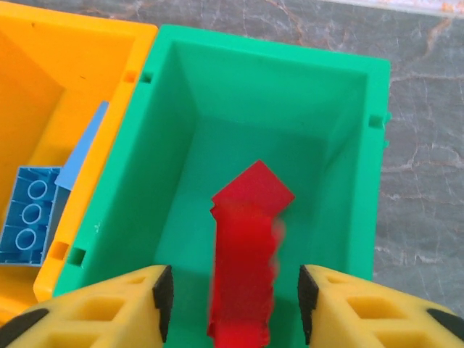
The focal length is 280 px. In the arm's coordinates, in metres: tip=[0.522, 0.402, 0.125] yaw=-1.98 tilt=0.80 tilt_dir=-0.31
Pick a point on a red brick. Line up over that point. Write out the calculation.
Red brick: at (245, 261)
Going straight down, the gripper lands at: (246, 275)
Gap right in the image ≈ 0.000 m
Gap up in the image ≈ 0.008 m
Image right, in the arm's axes = (cos(yaw), sin(yaw)) = (cos(-1.98), sin(-1.98)) = (-0.398, -0.917)
Image up, in the arm's axes = (-sin(yaw), cos(yaw)) = (0.917, -0.398)
Move = gap right × image right + gap up × image up = 0.000 × (-0.398, -0.917) + 0.008 × (0.917, -0.398) = (0.007, -0.003) m
Goal = tip + move = (0.522, 0.402) + (0.007, -0.003) = (0.529, 0.399) m
Distance to move = √(0.007² + (-0.003)²) = 0.008 m
Lined up to begin with (within 0.02 m)? 0.008 < 0.02, so yes
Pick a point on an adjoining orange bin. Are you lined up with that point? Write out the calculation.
Adjoining orange bin: at (94, 80)
Going straight down, the gripper lands at: (246, 275)
Gap right in the image ≈ -0.111 m
Gap up in the image ≈ 0.135 m
Image right, in the arm's axes = (cos(yaw), sin(yaw)) = (cos(-1.98), sin(-1.98)) = (-0.398, -0.917)
Image up, in the arm's axes = (-sin(yaw), cos(yaw)) = (0.917, -0.398)
Move = gap right × image right + gap up × image up = -0.111 × (-0.398, -0.917) + 0.135 × (0.917, -0.398) = (0.168, 0.048) m
Goal = tip + move = (0.522, 0.402) + (0.168, 0.048) = (0.690, 0.450) m
Distance to move = √(0.168² + 0.048²) = 0.175 m
Lined up (within 0.02 m)? 0.175 ≥ 0.02, so no
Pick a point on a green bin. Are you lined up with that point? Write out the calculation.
Green bin: at (268, 54)
Going straight down, the gripper lands at: (246, 275)
Gap right in the image ≈ 0.015 m
Gap up in the image ≈ 0.106 m
Image right, in the arm's axes = (cos(yaw), sin(yaw)) = (cos(-1.98), sin(-1.98)) = (-0.398, -0.917)
Image up, in the arm's axes = (-sin(yaw), cos(yaw)) = (0.917, -0.398)
Move = gap right × image right + gap up × image up = 0.015 × (-0.398, -0.917) + 0.106 × (0.917, -0.398) = (0.091, -0.056) m
Goal = tip + move = (0.522, 0.402) + (0.091, -0.056) = (0.613, 0.346) m
Distance to move = √(0.091² + (-0.056)²) = 0.107 m
Lined up (within 0.02 m)? 0.107 ≥ 0.02, so no
